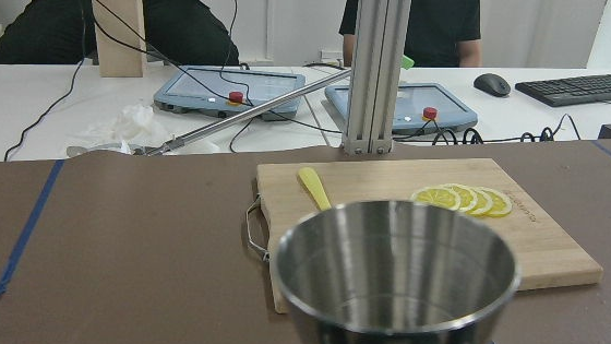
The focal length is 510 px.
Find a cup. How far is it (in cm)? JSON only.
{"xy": [395, 286], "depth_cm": 15.3}
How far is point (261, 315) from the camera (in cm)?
43.6
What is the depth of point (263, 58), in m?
2.612
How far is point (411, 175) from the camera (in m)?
0.647
